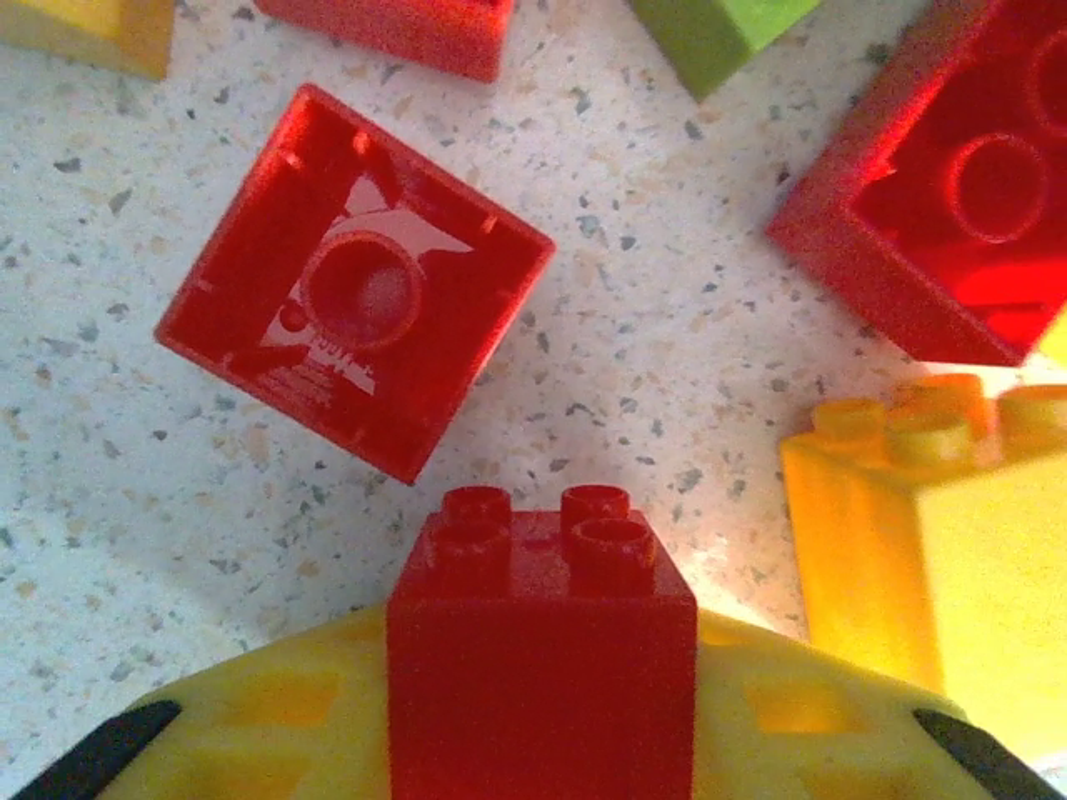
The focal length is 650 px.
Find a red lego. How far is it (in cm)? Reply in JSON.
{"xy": [357, 284], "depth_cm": 7.9}
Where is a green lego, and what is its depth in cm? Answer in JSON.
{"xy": [709, 37], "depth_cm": 8.2}
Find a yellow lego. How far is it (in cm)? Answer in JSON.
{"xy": [927, 500], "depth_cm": 7.3}
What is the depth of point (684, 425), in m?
0.100
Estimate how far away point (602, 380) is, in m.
0.098
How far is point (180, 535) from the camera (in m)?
0.093
